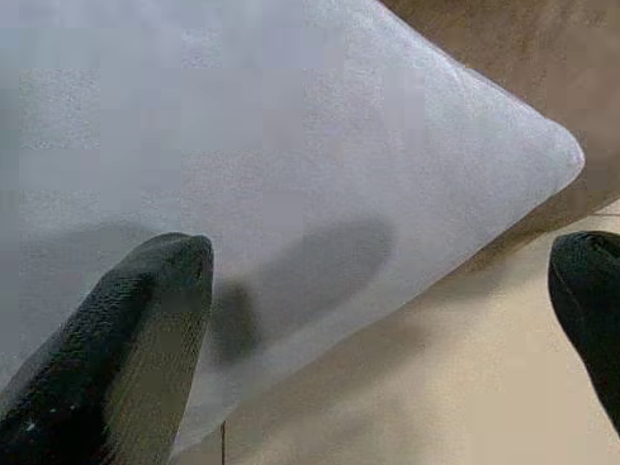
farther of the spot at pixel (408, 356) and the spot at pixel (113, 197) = The spot at pixel (408, 356)
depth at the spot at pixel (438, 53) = 18.5 centimetres
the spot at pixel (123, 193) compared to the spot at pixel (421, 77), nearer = The spot at pixel (123, 193)
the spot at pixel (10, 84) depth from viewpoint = 11.8 centimetres
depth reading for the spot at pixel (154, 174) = 13.1 centimetres
